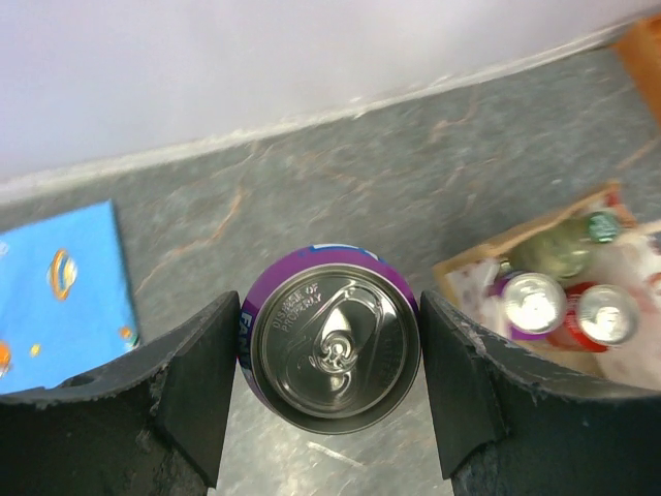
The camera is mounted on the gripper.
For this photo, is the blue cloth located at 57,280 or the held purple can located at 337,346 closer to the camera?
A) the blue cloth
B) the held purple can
B)
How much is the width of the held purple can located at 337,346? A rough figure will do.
6 cm
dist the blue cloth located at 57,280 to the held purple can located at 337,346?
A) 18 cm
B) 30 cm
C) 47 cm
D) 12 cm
C)
